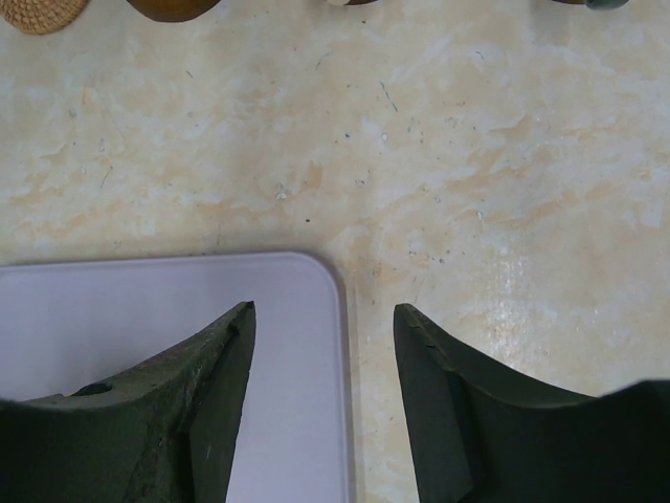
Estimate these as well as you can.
### Relative to the hand, does the bare woven tan coaster at (34, 16) fall on the left or right?
The lateral correction needed for the bare woven tan coaster at (34, 16) is to the left.

### If the hand keeps moving straight where it points, how far until the fingertips are level with the bare woven tan coaster at (34, 16), in centimeters?
The bare woven tan coaster at (34, 16) lies ahead of the gripper tips, along the gripper axis, by 27.8 cm.

